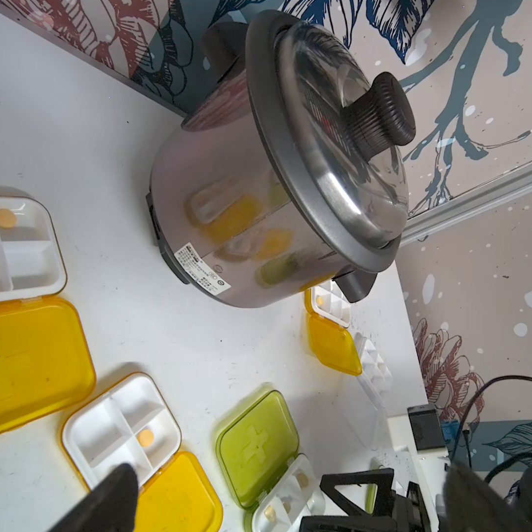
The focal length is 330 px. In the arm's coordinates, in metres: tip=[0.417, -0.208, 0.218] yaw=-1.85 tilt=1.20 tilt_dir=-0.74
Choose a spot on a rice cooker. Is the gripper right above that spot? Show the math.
Rice cooker: pixel (226, 205)
Going straight down, the gripper lands at: (52, 484)
Error right in the image ≈ 0.024 m
Error up in the image ≈ 0.163 m
Image right, in the arm's axes = (cos(yaw), sin(yaw)) = (cos(-1.85), sin(-1.85)) = (-0.276, -0.961)
Image up, in the arm's axes = (-sin(yaw), cos(yaw)) = (0.961, -0.276)
Move = error right * image right + error up * image up = 0.024 * (-0.276, -0.961) + 0.163 * (0.961, -0.276) = (0.150, -0.068) m
New position = tip + move = (0.417, -0.208) + (0.150, -0.068) = (0.567, -0.276) m
Distance to move = sqrt(0.150^2 + (-0.068)^2) = 0.165 m
Lined up (within 0.02 m)? 0.165 >= 0.02, so no
